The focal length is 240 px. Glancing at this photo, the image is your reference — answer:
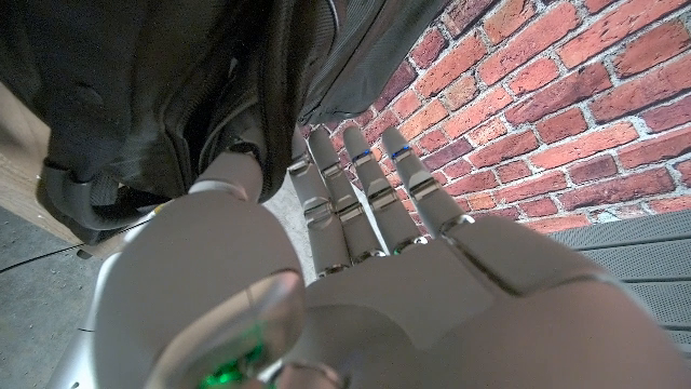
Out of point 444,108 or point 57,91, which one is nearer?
point 57,91

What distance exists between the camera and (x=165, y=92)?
5.28 inches

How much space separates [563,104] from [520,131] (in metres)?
0.097

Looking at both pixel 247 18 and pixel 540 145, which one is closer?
pixel 247 18

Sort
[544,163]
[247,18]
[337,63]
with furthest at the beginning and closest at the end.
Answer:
[544,163], [337,63], [247,18]

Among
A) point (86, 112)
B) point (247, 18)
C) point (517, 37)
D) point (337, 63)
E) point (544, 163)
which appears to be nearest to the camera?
point (247, 18)

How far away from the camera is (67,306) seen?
0.667 meters

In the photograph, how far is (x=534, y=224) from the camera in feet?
2.560

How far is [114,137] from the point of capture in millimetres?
145

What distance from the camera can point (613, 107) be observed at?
51.5 centimetres

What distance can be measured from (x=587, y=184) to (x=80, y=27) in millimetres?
930

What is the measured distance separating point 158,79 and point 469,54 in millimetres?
673

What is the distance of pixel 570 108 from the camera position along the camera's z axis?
559mm

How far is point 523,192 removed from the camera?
2.435ft

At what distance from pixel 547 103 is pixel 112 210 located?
82.5 cm

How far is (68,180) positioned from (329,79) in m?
0.270

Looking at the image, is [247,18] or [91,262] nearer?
[247,18]

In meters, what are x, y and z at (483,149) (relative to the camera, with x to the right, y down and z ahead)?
(0.436, -0.142, 0.733)

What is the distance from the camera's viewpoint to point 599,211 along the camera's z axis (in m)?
0.643

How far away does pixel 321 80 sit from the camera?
30.7 cm

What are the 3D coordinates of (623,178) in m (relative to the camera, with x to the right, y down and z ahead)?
(0.686, -0.048, 0.582)

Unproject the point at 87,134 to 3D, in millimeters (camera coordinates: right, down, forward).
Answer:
(-149, -36, 142)

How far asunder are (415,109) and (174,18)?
74.1 centimetres
